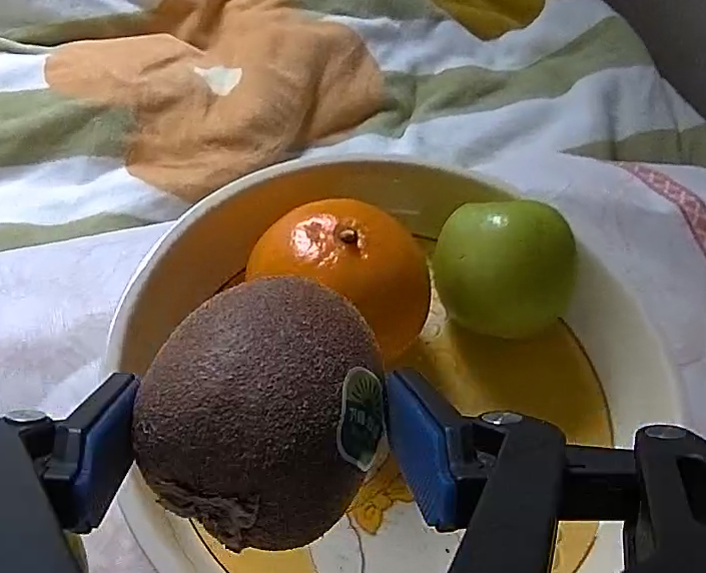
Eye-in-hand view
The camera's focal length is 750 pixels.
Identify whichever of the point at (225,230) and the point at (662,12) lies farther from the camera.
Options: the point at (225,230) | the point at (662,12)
the point at (662,12)
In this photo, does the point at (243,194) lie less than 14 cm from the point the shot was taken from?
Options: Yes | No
No
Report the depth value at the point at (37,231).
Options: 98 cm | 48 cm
48 cm
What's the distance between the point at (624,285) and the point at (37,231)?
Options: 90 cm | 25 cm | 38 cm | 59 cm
38 cm
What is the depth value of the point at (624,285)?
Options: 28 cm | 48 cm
28 cm
